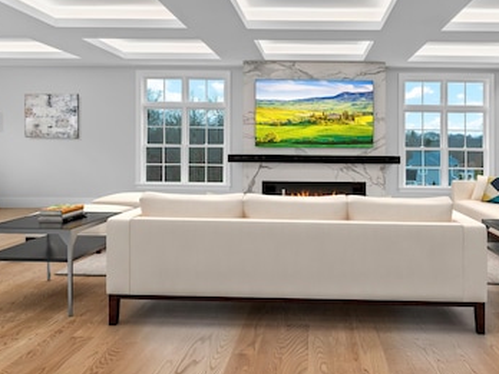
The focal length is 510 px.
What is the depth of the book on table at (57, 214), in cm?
364.1
